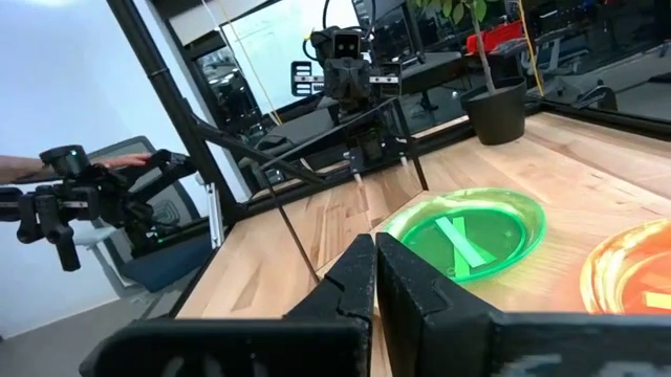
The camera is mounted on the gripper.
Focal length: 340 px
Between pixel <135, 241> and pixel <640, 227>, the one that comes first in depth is pixel <640, 227>.
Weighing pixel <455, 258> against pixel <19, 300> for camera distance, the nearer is pixel <455, 258>.
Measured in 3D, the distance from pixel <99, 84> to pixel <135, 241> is 214.8 cm.
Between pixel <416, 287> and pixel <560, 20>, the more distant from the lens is pixel <560, 20>.
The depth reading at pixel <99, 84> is 237.8 cm.
